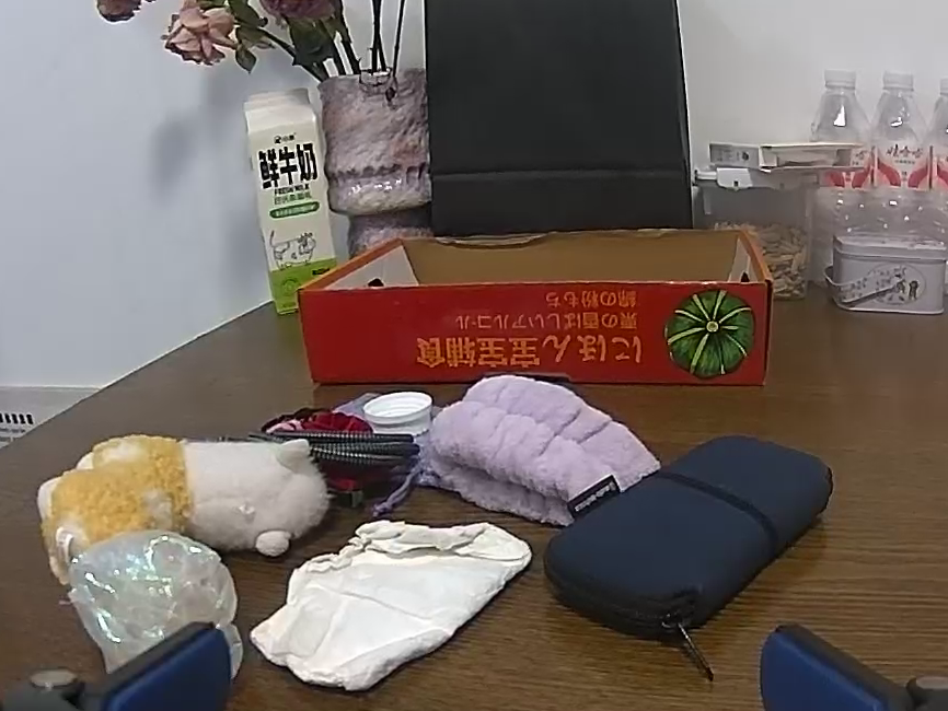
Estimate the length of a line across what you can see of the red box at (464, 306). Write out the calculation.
True size ≈ 32.4 cm
Edge pixels: (300, 306), (768, 307)
Size in pixels = √((768 − 300)² + (307 − 306)²) = 468 px
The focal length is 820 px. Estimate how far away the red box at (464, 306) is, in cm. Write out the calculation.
Depth = focal length × true size ÷ size in pixels = 820 × 32.4 ÷ 468 = 56.8 cm
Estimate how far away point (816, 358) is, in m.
0.573
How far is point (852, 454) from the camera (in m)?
0.422
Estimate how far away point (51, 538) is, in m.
0.293
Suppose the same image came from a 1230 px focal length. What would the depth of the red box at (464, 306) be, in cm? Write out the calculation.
Depth = focal length × true size ÷ size in pixels = 1230 × 32.4 ÷ 468 = 85.2 cm
